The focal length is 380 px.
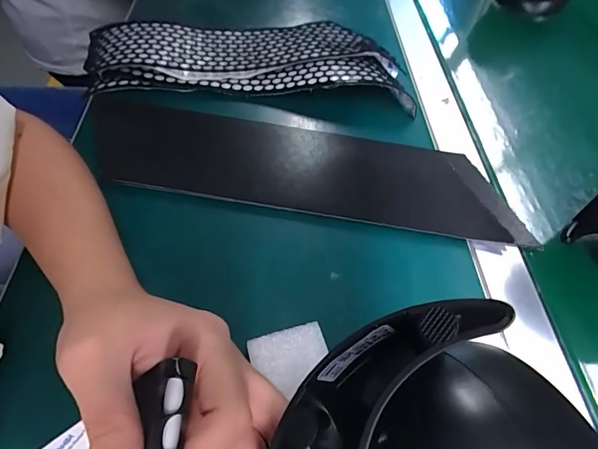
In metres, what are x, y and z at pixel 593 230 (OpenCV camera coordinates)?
(0.255, 0.005, 0.324)

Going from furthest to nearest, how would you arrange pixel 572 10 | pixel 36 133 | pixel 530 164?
1. pixel 572 10
2. pixel 530 164
3. pixel 36 133

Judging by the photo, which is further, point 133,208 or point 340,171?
point 340,171

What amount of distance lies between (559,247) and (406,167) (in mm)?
151

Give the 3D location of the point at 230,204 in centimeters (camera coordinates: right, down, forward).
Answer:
(-5.7, -1.6, 31.9)

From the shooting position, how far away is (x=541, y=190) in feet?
1.170

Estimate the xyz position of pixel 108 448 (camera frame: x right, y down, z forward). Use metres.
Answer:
(-0.060, 0.071, 0.122)

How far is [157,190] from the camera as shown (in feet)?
1.067

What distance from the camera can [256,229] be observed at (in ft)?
1.034

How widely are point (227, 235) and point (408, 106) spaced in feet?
0.789

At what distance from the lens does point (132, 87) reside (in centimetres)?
39.5

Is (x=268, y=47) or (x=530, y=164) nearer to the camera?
(x=530, y=164)

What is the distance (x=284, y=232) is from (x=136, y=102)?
0.706 feet

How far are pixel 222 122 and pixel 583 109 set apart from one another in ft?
2.566

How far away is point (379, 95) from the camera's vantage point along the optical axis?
0.394 meters

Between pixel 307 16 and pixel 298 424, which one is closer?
pixel 298 424

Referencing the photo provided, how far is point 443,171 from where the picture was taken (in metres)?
0.358

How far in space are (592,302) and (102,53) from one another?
1.730 feet

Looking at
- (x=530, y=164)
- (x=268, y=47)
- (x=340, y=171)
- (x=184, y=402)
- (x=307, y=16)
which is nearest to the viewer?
(x=184, y=402)

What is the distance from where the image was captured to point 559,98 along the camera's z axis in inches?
29.77

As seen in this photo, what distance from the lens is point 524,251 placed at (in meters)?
0.314

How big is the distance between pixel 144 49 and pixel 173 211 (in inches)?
7.92

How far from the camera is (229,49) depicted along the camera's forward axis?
1.397ft
